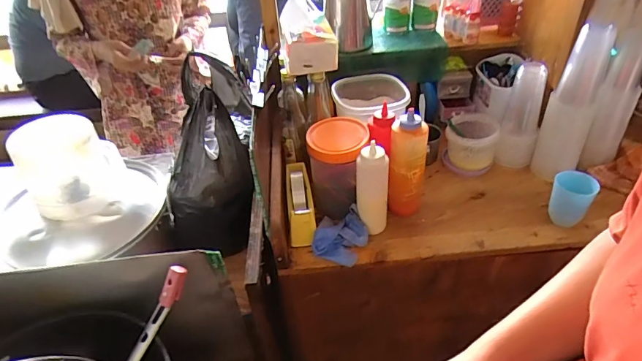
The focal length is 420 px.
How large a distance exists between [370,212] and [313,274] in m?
0.17

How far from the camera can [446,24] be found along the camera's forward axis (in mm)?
1119

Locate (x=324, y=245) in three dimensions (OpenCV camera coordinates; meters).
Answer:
(0.006, 0.128, 0.832)

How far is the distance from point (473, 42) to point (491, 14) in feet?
0.35

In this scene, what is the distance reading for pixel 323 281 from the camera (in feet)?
2.78

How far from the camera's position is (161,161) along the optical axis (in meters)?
1.31

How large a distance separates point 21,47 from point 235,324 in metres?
2.12

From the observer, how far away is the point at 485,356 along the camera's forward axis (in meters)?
0.43

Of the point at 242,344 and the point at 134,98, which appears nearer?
the point at 242,344

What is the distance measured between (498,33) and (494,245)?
595mm

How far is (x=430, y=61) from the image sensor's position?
42.96 inches

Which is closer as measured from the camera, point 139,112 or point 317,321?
point 317,321

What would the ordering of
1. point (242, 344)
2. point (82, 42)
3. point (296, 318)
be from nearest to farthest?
point (242, 344) < point (296, 318) < point (82, 42)

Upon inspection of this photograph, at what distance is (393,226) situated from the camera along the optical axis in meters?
0.88

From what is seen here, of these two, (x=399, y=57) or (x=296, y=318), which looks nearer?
(x=296, y=318)

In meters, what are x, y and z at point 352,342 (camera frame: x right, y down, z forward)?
(0.074, 0.375, 0.981)

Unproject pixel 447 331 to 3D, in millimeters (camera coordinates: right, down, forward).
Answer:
(288, 344, 966)

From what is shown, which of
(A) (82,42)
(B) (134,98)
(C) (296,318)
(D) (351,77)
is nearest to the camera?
(C) (296,318)

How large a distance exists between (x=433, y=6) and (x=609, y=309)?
1028mm

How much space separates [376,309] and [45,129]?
0.72 metres

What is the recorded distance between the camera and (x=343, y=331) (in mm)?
957

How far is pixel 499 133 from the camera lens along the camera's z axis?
96.3 centimetres

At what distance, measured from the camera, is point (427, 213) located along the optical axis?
0.92 meters
